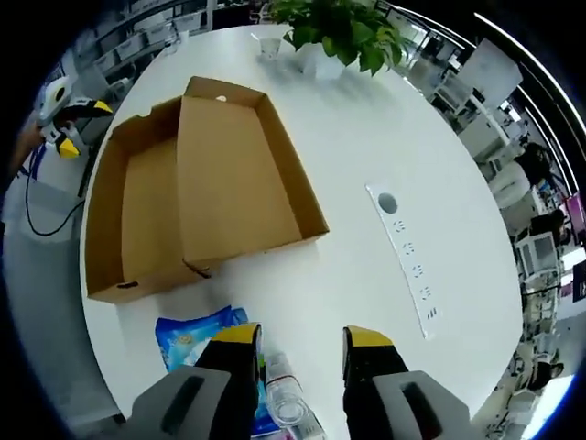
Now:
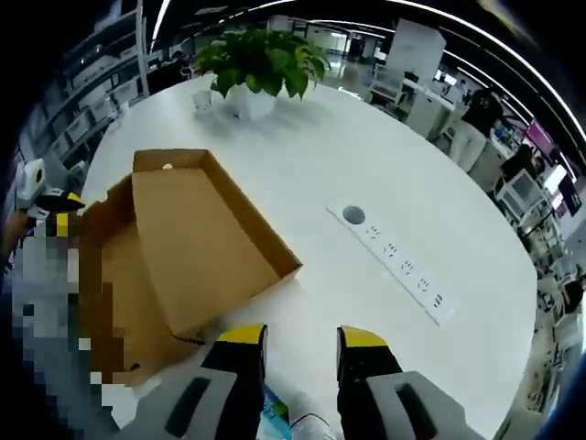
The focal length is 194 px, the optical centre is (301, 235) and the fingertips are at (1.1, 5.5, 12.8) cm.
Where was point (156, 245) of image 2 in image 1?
[191, 169]
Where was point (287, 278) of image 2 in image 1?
[309, 240]
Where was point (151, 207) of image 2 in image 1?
[196, 133]
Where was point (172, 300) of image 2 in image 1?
[193, 227]
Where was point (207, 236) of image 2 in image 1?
[245, 175]
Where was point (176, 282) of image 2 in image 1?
[201, 211]
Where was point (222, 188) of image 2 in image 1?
[270, 134]
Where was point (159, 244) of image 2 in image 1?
[195, 170]
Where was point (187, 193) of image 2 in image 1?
[235, 129]
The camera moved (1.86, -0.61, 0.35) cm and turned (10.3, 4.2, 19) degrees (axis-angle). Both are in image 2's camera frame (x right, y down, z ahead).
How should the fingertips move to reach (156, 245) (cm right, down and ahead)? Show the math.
In image 1: (191, 169)
Lens distortion: too large to triangulate
Estimated depth ≈ 17.7 cm
Right of the camera ≈ -16.7 cm
Down from the camera ≈ 1.1 cm
Offset = (right, down, depth) − fingertips = (-16.7, 1.1, 17.7) − (1.1, 5.5, 12.8) = (-17.8, -4.4, 4.9) cm
Would closing now pinch that exact spot? no
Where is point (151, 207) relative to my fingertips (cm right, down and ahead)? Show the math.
In image 1: (196, 133)
Lens distortion: too large to triangulate
Estimated depth ≈ 20.8 cm
Right of the camera ≈ -20.8 cm
Down from the camera ≈ -3.9 cm
Offset = (right, down, depth) − fingertips = (-20.8, -3.9, 20.8) − (1.1, 5.5, 12.8) = (-21.9, -9.4, 8.0) cm
Would closing now pinch that exact spot? no
